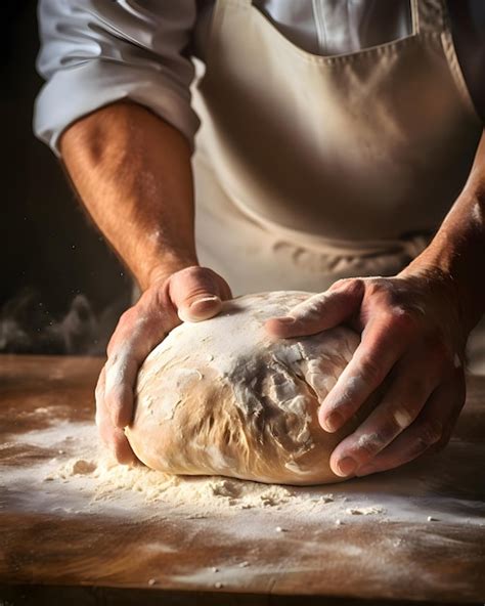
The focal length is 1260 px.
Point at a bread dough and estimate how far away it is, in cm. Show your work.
Location: (240, 396)
Edge pixels: (126, 429), (349, 359)
Apparent span = √((349 - 126)² + (429 - 359)²) = 234 px
Actual span ≈ 22.0 cm
Distance from the camera = focal length × actual span / apparent span = 1260 × 22.0 / 234 = 118.5 cm
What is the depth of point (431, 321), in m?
1.24
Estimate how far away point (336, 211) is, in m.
1.68
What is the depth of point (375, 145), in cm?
160.2
